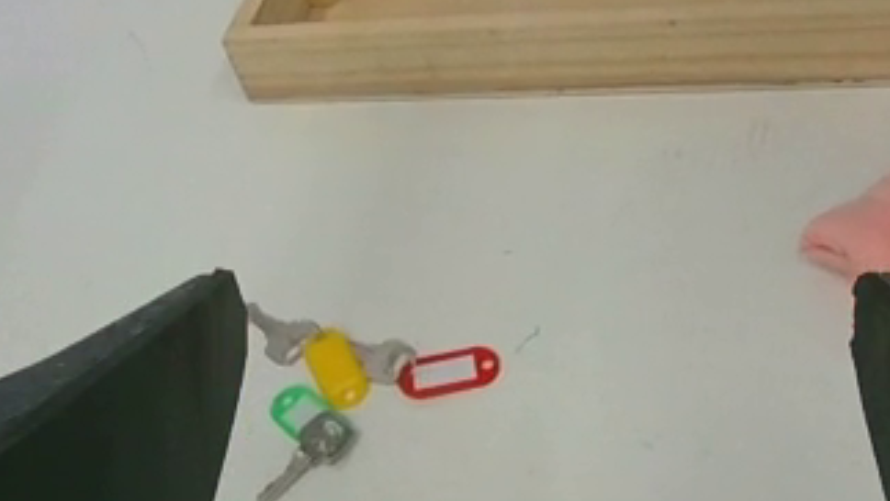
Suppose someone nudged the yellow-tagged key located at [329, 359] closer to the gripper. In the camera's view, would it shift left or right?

right

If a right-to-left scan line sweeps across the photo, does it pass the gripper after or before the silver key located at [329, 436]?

before

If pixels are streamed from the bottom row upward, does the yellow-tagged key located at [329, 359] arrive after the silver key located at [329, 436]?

yes

